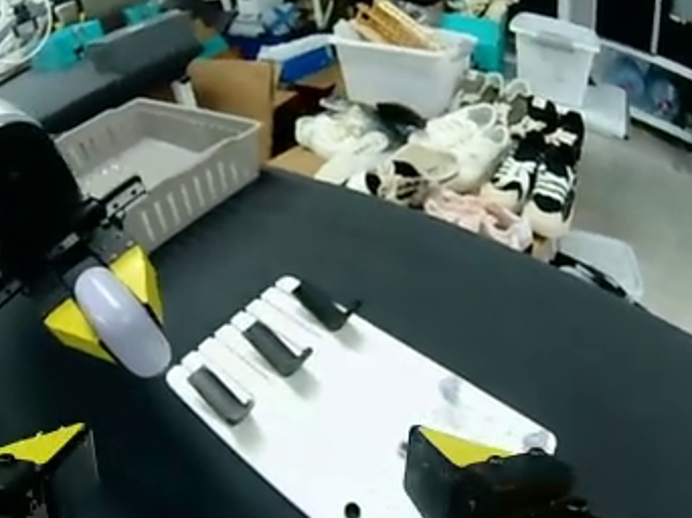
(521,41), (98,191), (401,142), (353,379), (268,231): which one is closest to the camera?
(353,379)

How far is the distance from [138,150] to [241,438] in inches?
23.65

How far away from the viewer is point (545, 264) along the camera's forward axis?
17.33 inches

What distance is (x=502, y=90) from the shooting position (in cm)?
119.1

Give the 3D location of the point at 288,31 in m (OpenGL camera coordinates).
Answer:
(-0.394, 1.897, -3.178)

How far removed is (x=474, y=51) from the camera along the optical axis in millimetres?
1289

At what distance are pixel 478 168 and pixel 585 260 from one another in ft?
2.79

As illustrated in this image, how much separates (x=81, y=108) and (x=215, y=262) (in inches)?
40.78

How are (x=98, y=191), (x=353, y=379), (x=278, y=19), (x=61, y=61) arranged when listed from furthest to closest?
(x=278, y=19), (x=61, y=61), (x=98, y=191), (x=353, y=379)

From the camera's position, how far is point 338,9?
3.23m

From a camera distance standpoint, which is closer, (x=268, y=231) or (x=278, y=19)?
(x=268, y=231)

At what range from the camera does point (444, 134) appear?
3.216 feet

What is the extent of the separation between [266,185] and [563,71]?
44.68 inches

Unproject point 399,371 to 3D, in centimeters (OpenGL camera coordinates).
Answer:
(4.6, -9.1, -34.2)

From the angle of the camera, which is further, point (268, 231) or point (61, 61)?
point (61, 61)

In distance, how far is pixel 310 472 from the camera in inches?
11.01

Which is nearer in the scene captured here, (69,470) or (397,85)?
(69,470)

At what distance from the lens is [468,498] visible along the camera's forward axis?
8.3 cm

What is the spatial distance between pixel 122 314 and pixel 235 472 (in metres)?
0.19

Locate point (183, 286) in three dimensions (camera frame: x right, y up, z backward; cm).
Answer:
(-17.3, -2.9, -43.3)

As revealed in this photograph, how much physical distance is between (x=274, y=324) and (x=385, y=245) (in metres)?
0.16

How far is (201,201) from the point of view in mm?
516

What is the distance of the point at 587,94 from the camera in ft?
4.38
